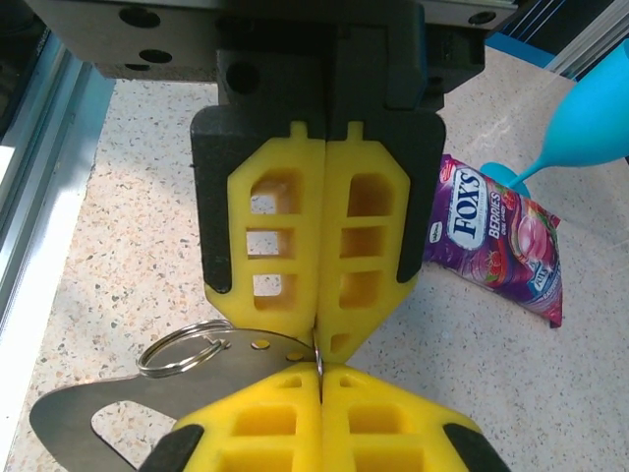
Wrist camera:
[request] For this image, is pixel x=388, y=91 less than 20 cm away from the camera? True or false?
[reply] true
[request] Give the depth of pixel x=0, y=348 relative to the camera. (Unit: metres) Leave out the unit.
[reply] 0.21
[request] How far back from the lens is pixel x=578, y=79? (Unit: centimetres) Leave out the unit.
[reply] 70
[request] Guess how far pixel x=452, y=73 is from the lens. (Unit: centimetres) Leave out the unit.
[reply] 10
